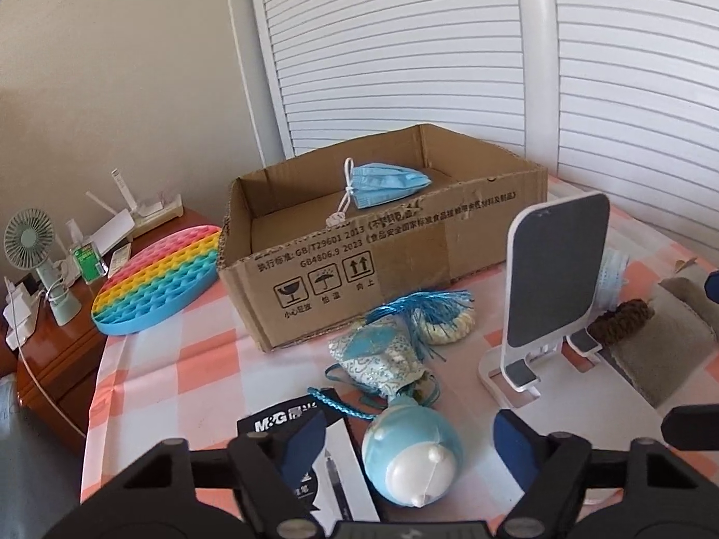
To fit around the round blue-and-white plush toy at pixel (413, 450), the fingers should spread 4 centimetres.
